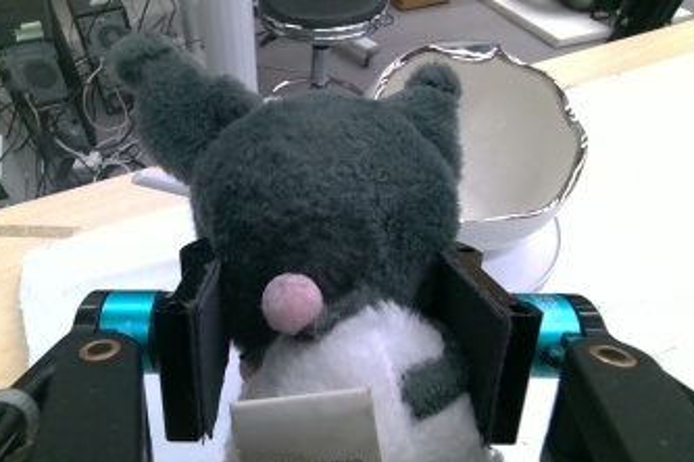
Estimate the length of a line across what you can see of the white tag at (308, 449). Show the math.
True span: about 2.0 cm
Edges: (241, 456), (378, 442)
Span in pixels = sqrt((378 - 241)^2 + (456 - 442)^2) = 138 px
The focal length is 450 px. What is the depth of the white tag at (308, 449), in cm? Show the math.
Depth = focal length * true span / span in pixels = 450 * 2.0 / 138 = 6.5 cm
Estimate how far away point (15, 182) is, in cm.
129.0
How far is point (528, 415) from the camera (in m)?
0.241
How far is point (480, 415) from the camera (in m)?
0.075
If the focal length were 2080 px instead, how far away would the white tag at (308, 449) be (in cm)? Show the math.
Depth = focal length * true span / span in pixels = 2080 * 2.0 / 138 = 30.1 cm
